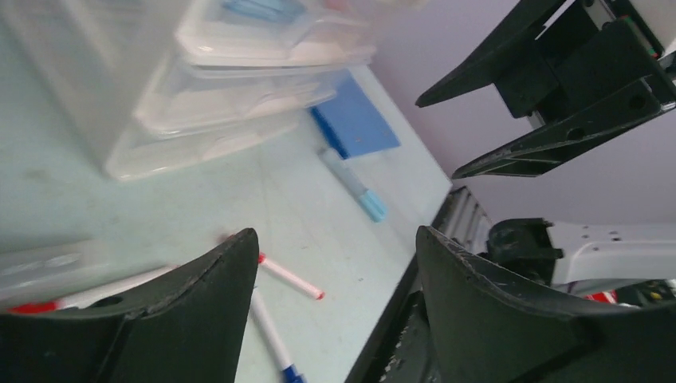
Please report the distance between the lens and the blue-capped marker at pixel [374, 207].

approximately 451 mm

How far is the blue-capped marker at pixel [374, 207] laterally from where the fingertips are?

48 mm to the right

How far should I advance the hand so its fingertips are level with the blue plastic folder at pixel [358, 132]?

approximately 311 mm

What's the left-right separation from the fingertips to the blue plastic folder at pixel [358, 132]?

30 mm to the right

